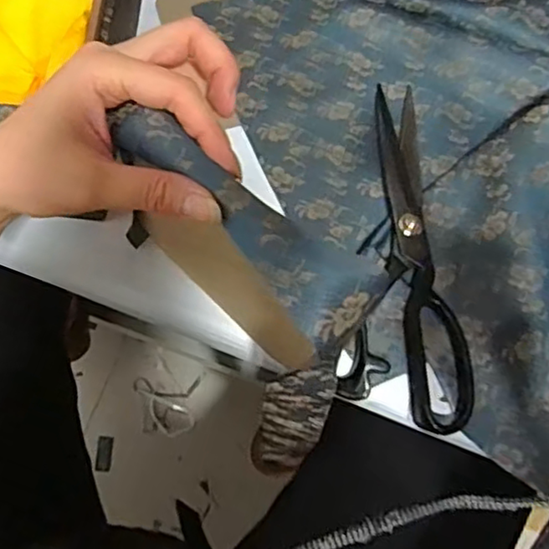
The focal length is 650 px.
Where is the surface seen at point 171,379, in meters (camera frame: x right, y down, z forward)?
(-0.184, 0.174, 1.146)

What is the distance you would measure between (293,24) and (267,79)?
55 millimetres

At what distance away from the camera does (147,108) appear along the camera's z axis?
281 millimetres

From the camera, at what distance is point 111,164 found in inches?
10.66

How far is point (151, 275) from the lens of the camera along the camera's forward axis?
46.6 centimetres

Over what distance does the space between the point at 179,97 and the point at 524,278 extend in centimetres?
30.5

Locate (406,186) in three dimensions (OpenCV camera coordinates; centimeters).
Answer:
(9.3, -6.9, 49.6)

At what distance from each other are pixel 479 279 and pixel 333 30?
0.222m

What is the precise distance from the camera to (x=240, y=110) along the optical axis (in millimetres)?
501

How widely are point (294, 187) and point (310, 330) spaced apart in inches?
9.38

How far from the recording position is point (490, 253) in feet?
1.605

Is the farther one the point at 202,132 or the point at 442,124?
the point at 442,124

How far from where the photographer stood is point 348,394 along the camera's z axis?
45.4 cm

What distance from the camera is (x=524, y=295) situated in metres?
0.483

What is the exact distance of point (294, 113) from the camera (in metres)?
0.506

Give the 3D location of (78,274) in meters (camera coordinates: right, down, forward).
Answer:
(-0.145, -0.002, 0.462)

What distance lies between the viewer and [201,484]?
3.640 feet

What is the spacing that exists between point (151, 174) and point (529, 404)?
12.37 inches

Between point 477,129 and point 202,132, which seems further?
point 477,129

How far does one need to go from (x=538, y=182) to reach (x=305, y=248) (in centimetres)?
27.6
